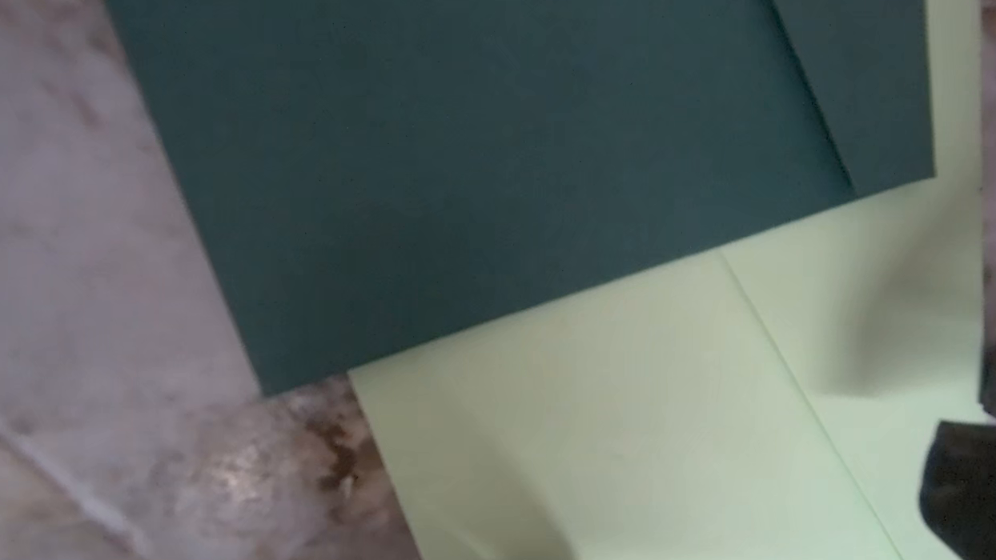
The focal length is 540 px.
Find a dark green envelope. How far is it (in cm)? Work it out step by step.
Location: (468, 48)
Edge pixels: (148, 103), (926, 62)
Size in pixels = sqrt((926 - 148)^2 + (103 - 62)^2) = 779 px
Real size: about 11.5 cm
Distance from the camera = focal length * real size / size in pixels = 540 * 11.5 / 779 = 8.0 cm
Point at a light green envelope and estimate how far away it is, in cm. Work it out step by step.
Location: (666, 442)
Edge pixels: (380, 445), (978, 196)
Size in pixels = sqrt((978 - 380)^2 + (445 - 196)^2) = 648 px
Real size: about 11.1 cm
Distance from the camera = focal length * real size / size in pixels = 540 * 11.1 / 648 = 9.2 cm
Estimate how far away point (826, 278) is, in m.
0.093
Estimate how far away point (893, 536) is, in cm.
10.9
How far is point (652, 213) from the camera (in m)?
0.084
